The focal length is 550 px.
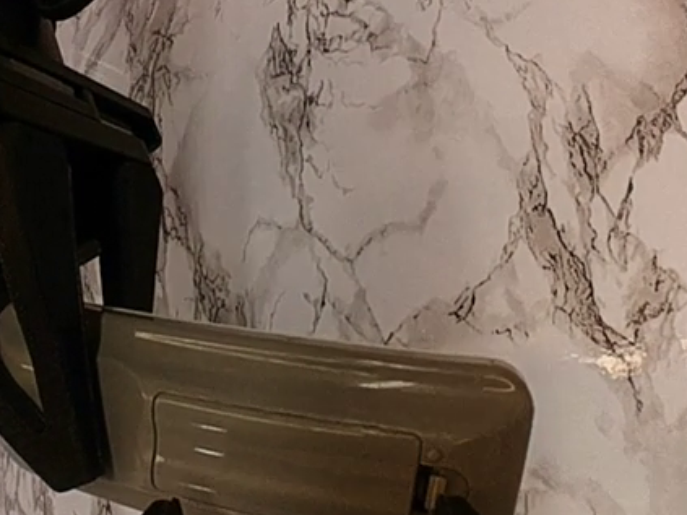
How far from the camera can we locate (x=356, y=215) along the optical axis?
25.1 centimetres

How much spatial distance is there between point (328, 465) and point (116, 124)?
4.45 inches

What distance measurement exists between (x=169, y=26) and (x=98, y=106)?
27.5 cm

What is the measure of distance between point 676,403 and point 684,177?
8.0 centimetres

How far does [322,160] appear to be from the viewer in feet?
0.88

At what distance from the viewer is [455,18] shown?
24.0 centimetres

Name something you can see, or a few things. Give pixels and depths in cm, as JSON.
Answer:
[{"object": "marble bench", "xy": [455, 85], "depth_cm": 23.4}]

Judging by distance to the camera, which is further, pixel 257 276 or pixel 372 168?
pixel 257 276

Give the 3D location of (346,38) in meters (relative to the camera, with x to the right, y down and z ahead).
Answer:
(0.003, -0.116, 0.275)

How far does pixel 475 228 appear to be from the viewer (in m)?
0.22

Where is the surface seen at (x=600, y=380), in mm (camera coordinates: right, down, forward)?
(93, 44, 180)

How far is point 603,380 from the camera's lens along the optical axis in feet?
0.59

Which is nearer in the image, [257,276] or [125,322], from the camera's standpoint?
[125,322]

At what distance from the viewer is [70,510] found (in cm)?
33.8

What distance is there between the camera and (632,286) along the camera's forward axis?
7.08 inches

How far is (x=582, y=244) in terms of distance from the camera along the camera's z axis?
0.632 feet

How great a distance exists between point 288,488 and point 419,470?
0.087 ft
